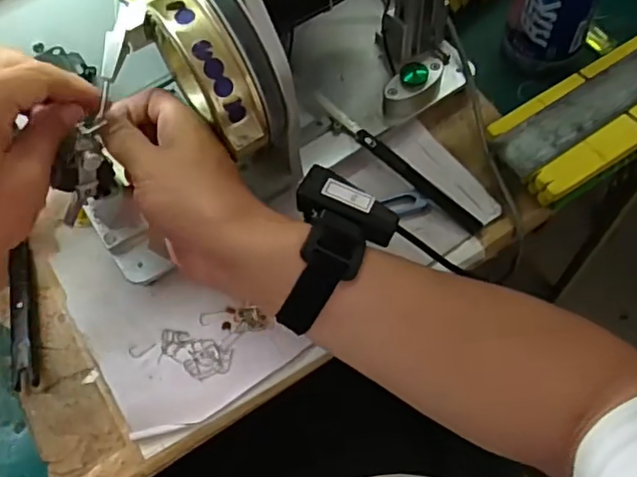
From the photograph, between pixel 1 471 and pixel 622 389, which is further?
pixel 1 471

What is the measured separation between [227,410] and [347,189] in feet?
0.582

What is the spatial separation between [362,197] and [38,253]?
11.03 inches

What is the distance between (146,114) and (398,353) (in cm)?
23.5

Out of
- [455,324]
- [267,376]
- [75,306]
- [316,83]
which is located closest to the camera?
[455,324]

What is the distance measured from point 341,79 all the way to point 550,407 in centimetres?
32.4

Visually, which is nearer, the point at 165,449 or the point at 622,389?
the point at 622,389

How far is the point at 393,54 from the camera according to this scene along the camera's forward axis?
518mm

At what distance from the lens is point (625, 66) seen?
484mm

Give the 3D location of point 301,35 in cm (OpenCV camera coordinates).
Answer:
(-1.5, -18.9, 55.0)

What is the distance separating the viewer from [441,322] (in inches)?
15.19

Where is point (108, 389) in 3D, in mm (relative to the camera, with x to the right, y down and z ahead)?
(-153, 110, 431)

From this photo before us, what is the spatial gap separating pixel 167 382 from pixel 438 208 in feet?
0.818

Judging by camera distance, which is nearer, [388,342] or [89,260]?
[388,342]

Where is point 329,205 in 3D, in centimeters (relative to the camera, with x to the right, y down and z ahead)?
(0.7, -2.1, 38.7)

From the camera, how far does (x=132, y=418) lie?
16.57 inches

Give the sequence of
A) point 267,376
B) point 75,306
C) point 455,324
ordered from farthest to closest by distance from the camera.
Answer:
point 75,306
point 267,376
point 455,324

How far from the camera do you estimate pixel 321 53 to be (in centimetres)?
54.2

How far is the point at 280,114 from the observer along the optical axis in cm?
36.3

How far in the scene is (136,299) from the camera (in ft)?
1.525

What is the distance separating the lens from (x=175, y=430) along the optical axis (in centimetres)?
41.3

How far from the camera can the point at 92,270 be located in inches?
18.94

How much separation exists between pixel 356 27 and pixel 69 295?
343 mm
